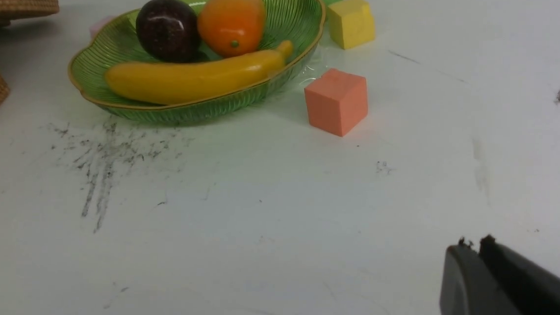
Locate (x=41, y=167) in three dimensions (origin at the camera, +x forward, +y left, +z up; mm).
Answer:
(393, 204, -9)

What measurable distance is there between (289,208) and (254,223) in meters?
0.025

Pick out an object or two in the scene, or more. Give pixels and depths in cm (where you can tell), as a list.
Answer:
- plate (123, 59)
- orange cube (336, 101): 32.8 cm

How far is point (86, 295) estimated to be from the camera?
0.281 meters

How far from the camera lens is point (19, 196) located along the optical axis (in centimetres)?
36.9

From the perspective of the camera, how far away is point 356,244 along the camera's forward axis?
27.0cm

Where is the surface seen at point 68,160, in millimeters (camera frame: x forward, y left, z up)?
(393, 181, -3)

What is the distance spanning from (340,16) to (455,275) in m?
0.380

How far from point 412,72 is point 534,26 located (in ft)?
0.430

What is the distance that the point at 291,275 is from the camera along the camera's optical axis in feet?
0.859

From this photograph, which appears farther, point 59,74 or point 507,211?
point 59,74

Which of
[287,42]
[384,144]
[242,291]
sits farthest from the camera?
[287,42]

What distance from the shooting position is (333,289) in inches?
9.82

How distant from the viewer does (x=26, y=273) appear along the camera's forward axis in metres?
0.304

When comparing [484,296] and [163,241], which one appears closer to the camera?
[484,296]

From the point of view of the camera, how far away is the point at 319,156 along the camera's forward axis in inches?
13.23

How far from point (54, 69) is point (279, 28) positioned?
10.62 inches

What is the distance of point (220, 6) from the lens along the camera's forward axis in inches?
16.57
